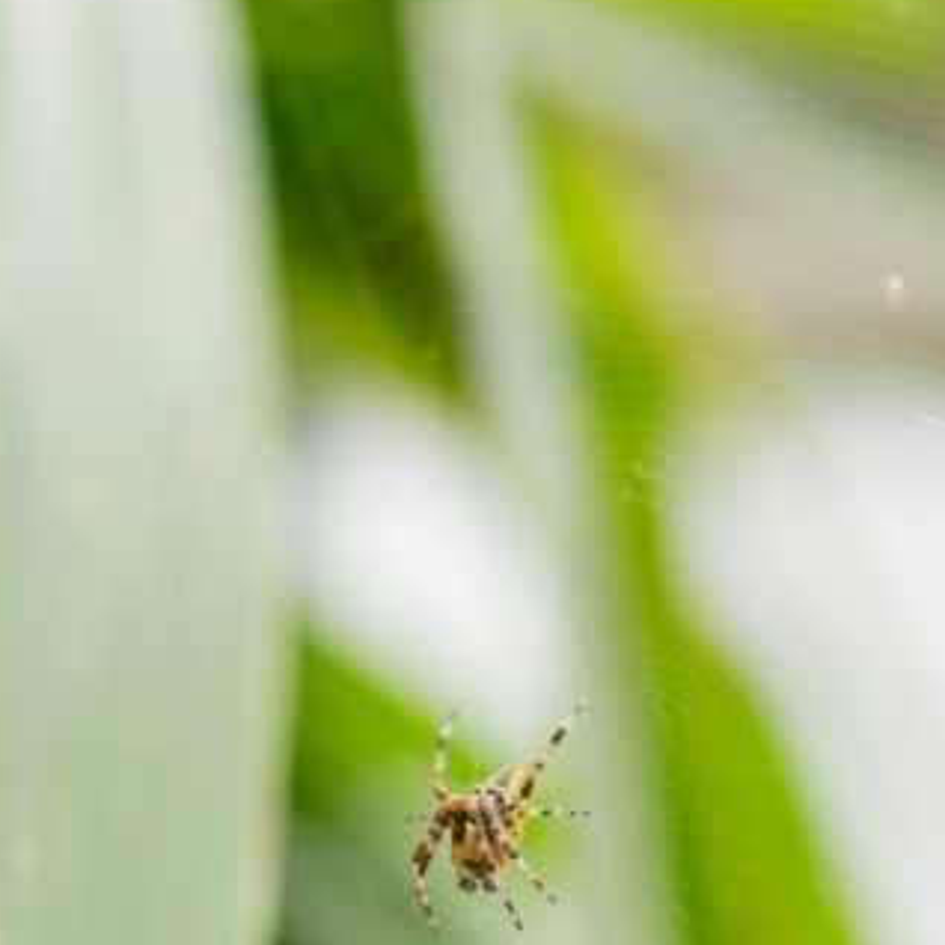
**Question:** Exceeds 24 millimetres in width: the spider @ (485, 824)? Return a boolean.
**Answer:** False

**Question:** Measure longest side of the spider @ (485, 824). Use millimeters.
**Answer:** Approx. 19 millimetres

